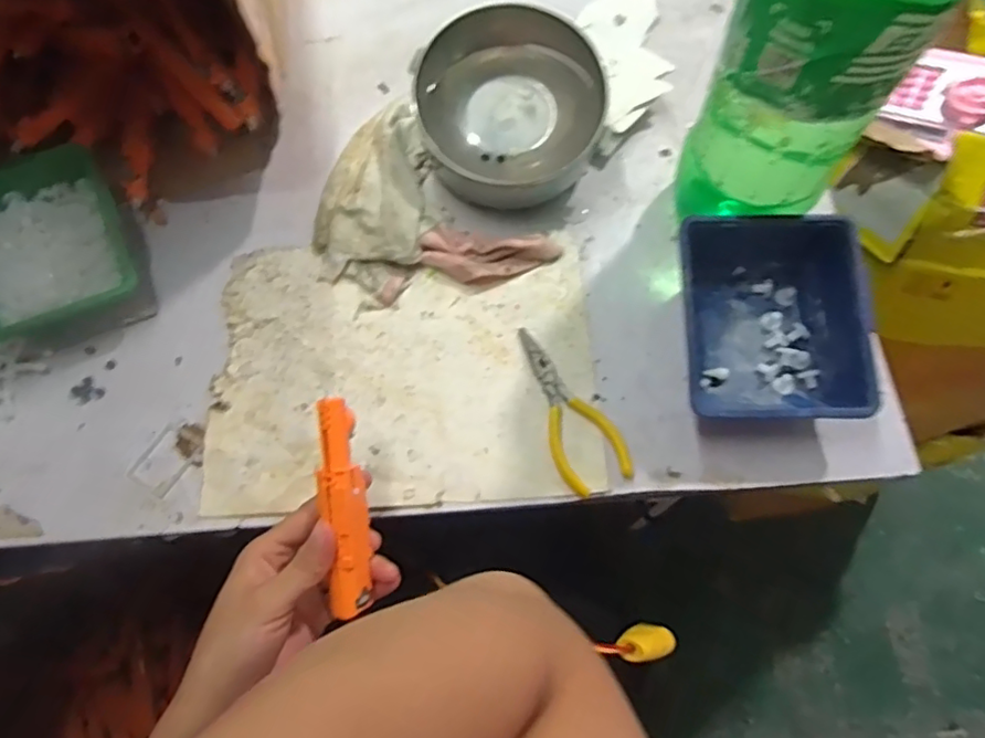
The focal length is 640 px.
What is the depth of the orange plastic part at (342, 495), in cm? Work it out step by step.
Edge pixels: (331, 397), (355, 616)
True span across the view ≈ 12.4 cm
Apparent span = √((355 − 331)² + (616 − 397)²) = 220 px
Distance = focal length × true span / apparent span = 640 × 12.4 / 220 = 36.1 cm
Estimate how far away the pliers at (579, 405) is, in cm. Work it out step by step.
Edge pixels: (519, 328), (590, 494)
True span across the view ≈ 13.0 cm
Apparent span = √((590 − 519)² + (494 − 328)²) = 181 px
Distance = focal length × true span / apparent span = 640 × 13.0 / 181 = 46.0 cm
